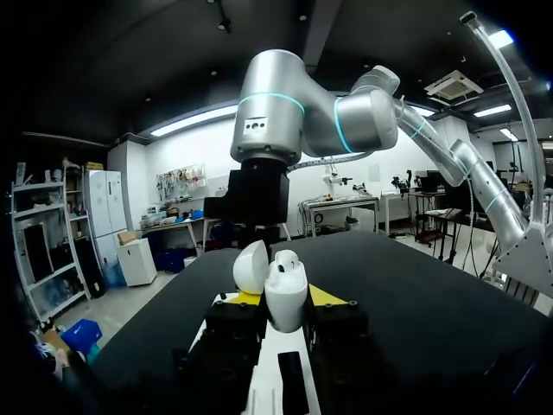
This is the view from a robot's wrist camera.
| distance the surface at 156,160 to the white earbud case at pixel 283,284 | 14 ft |
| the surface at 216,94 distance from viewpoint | 8 ft |
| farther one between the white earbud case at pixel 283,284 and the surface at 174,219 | the surface at 174,219 |
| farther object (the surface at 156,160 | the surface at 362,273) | the surface at 156,160 |
